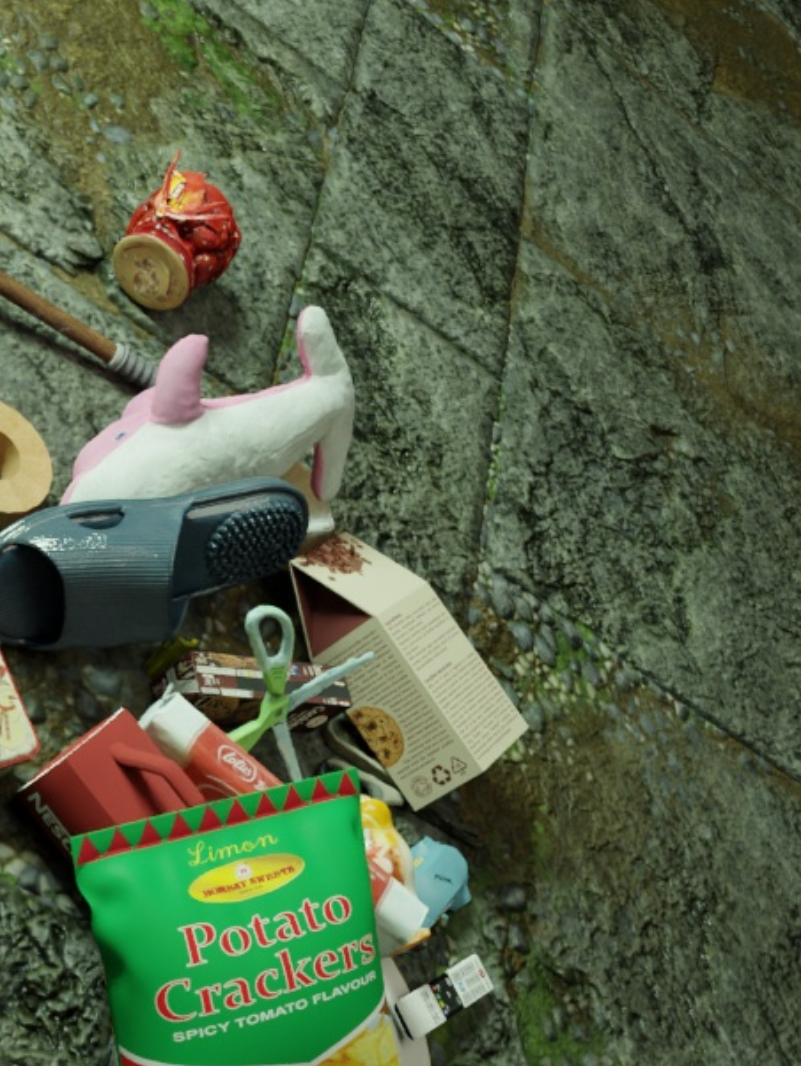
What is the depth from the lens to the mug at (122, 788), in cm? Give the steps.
Opposite edges: (58, 844), (167, 756)
Physical size across the view: about 8.7 cm
Apparent size = sqrt((167 - 58)^2 + (844 - 756)^2) = 140 px
Focal length: about 1630 px
Depth = focal length * physical size / apparent size = 1630 * 8.7 / 140 = 101.3 cm
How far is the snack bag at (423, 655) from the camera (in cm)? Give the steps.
Opposite edges: (311, 548), (475, 777)
Physical size across the view: about 21.6 cm
Apparent size = sqrt((475 - 311)^2 + (777 - 548)^2) = 282 px
Depth = focal length * physical size / apparent size = 1630 * 21.6 / 282 = 124.9 cm
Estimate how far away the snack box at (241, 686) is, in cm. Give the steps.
Opposite edges: (155, 684), (349, 706)
Physical size across the view: about 13.9 cm
Apparent size = sqrt((349 - 155)^2 + (706 - 684)^2) = 195 px
Depth = focal length * physical size / apparent size = 1630 * 13.9 / 195 = 116.2 cm
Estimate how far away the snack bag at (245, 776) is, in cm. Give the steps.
Opposite edges: (152, 703), (419, 940)
Physical size across the view: about 23.4 cm
Apparent size = sqrt((419 - 152)^2 + (940 - 703)^2) = 357 px
Depth = focal length * physical size / apparent size = 1630 * 23.4 / 357 = 106.8 cm
